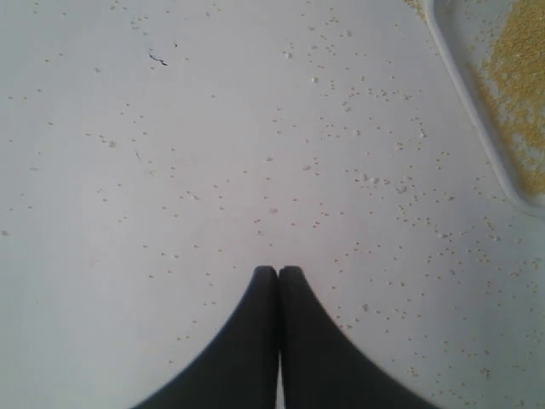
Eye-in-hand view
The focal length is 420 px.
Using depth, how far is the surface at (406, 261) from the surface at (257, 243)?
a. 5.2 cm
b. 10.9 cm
b
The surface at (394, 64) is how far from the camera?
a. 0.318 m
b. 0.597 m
a
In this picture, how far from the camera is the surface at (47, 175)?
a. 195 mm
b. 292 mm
b
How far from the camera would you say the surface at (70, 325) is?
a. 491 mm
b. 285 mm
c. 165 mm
b
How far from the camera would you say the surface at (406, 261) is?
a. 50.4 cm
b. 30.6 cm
b
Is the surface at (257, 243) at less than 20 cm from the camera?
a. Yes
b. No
b
